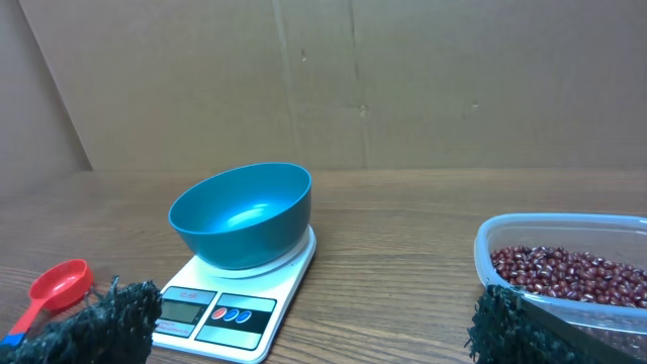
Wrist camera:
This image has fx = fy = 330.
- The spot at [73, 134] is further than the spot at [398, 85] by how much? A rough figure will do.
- My estimate is 333 mm.
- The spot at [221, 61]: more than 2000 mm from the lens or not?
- No
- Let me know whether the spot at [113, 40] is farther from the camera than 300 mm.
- Yes
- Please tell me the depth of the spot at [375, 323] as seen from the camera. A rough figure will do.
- 315 mm.
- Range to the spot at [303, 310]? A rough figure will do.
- Its depth is about 342 mm.
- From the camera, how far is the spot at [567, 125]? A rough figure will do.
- Roughly 511 mm.
